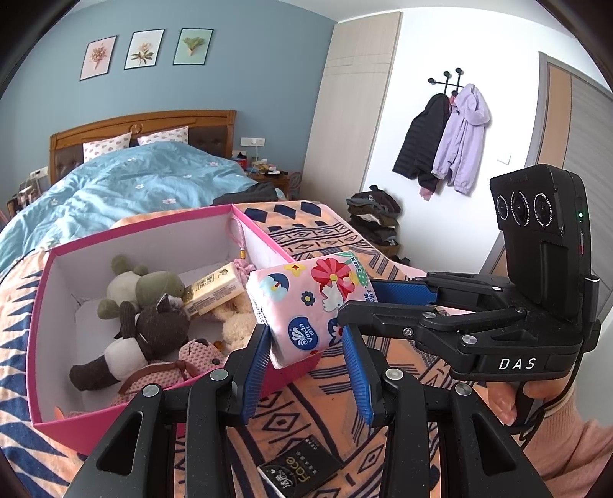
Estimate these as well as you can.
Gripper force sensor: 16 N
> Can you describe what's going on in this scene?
A hand-held gripper marked DAS is in a bedroom, with a patterned packet between its jaws over a pink-edged box of soft toys. The box sits on a patterned cover, and a bed with blue bedding is behind it. Jackets hang from hooks on the white wall to the right.
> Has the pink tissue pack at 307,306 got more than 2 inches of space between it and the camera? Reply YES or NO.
YES.
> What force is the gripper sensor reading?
The gripper force sensor reads 16 N.
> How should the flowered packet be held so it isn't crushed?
Gently, with a light grip
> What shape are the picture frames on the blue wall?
Rectangular
